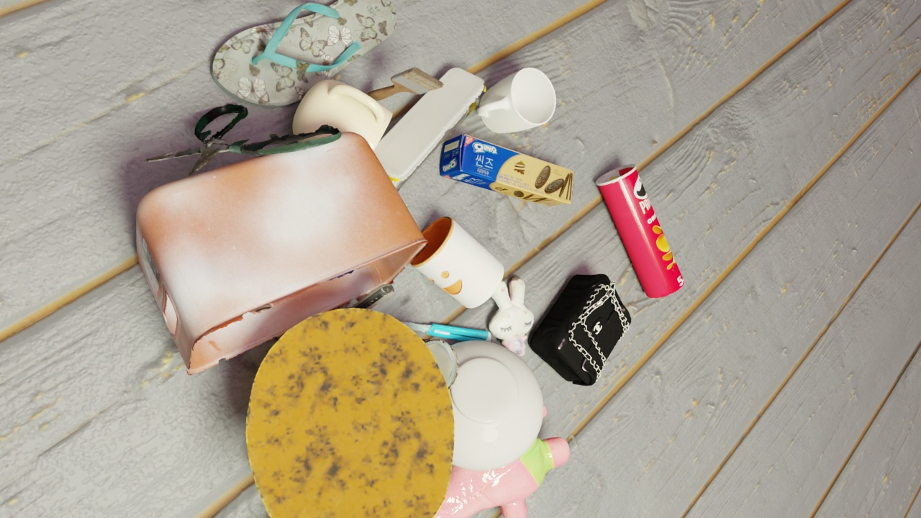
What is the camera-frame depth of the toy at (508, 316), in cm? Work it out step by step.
Opposite edges: (519, 277), (508, 349)
Physical size across the view ≈ 10.6 cm
Apparent size = √((519 − 508)² + (349 − 277)²) = 73 px
Focal length ≈ 660 px
Depth = focal length × physical size ÷ apparent size = 660 × 10.6 ÷ 73 = 95.8 cm
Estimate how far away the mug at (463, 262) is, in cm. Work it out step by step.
Opposite edges: (422, 231), (494, 294)
Physical size across the view ≈ 12.9 cm
Apparent size = √((494 − 422)² + (294 − 231)²) = 96 px
Depth = focal length × physical size ÷ apparent size = 660 × 12.9 ÷ 96 = 88.7 cm
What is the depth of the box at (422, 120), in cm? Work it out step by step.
Opposite edges: (472, 73), (384, 170)
Physical size across the view ≈ 17.8 cm
Apparent size = √((472 − 384)² + (170 − 73)²) = 131 px
Depth = focal length × physical size ÷ apparent size = 660 × 17.8 ÷ 131 = 89.7 cm
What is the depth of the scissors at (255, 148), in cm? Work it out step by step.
Opposite edges: (146, 161), (340, 132)
Physical size across the view ≈ 20.6 cm
Apparent size = √((340 − 146)² + (161 − 132)²) = 196 px
Depth = focal length × physical size ÷ apparent size = 660 × 20.6 ÷ 196 = 69.4 cm
